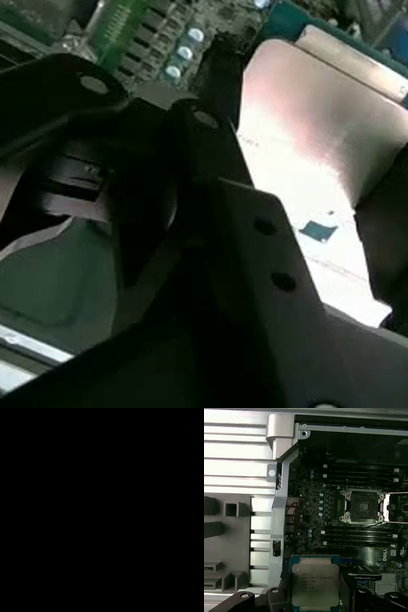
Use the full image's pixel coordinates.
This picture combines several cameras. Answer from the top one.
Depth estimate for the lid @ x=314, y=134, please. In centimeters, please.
Around 14.6 centimeters.
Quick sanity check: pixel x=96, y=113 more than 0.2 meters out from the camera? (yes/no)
no
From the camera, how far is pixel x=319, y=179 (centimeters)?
It's roughly 15.3 centimeters from the lens.
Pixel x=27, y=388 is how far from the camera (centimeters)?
Maybe 6.5 centimeters.
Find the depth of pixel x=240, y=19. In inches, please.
I'd estimate 13.3 inches.
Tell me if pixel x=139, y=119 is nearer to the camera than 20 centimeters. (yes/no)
yes
